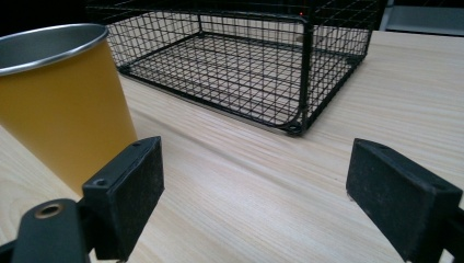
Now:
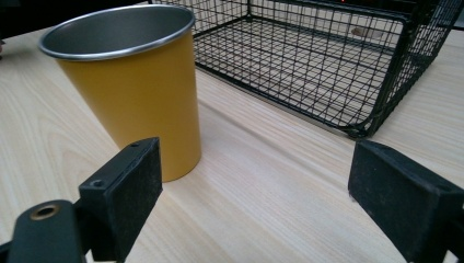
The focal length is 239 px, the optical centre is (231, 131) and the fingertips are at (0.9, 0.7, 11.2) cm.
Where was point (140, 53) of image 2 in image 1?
[50, 64]
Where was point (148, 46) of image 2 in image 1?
[57, 57]
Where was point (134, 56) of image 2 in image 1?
[43, 68]
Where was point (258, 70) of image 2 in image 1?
[205, 82]
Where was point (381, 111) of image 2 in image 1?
[306, 105]
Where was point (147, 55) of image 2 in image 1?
[58, 67]
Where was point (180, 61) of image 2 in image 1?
[98, 72]
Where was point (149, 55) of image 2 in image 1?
[61, 67]
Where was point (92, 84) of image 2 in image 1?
[3, 105]
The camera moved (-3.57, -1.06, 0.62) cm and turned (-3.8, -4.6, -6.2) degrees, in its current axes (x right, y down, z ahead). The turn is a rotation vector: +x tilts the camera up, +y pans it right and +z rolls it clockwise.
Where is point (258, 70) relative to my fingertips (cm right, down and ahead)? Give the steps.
In image 1: (205, 82)
Lens distortion: small
Corrected for the turn = (205, 82) rotated by (3.8, 4.6, 6.2) degrees = (230, 64)
Disparity in x = 230 - 258 = -28 px
Pixels from centre = 230 - 231 = -1 px
Depth = (focal length * move right - pixels from centre * move ahead) / disparity = (239 * (-3.57) - (-1) * 0.62) / (-28) = (-853.23 - (-0.62)) / (-28) = -852.61 / (-28) = 30.5 cm
Right of the camera = (x - centre x) * depth / focal length = (258 - 231) * 30.5 / 239 = 3.4 cm
Down from the camera = (y - centre y) * depth / focal length = (70 - 131) * 30.5 / 239 = -7.8 cm
From the fingertips = (right, down, depth) - fingertips = (3.4, -7.8, 30.5) - (0.9, 0.7, 11.2) = (2.5, -8.5, 19.3) cm
Between the fingers? no
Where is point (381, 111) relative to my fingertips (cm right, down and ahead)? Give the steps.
In image 1: (306, 105)
Lens distortion: small
Corrected for the turn = (306, 105) rotated by (3.8, 4.6, 6.2) degrees = (332, 97)
Disparity in x = 332 - 381 = -49 px
Pixels from centre = 332 - 231 = 101 px
Depth = (focal length * move right - pixels from centre * move ahead) / disparity = (239 * (-3.57) - 101 * 0.62) / (-49) = (-853.23 - 62.62) / (-49) = -915.85 / (-49) = 18.7 cm
Right of the camera = (x - centre x) * depth / focal length = (381 - 231) * 18.7 / 239 = 11.7 cm
Down from the camera = (y - centre y) * depth / focal length = (111 - 131) * 18.7 / 239 = -1.6 cm
From the fingertips = (right, down, depth) - fingertips = (11.7, -1.6, 18.7) - (0.9, 0.7, 11.2) = (10.8, -2.3, 7.5) cm
Between the fingers? no
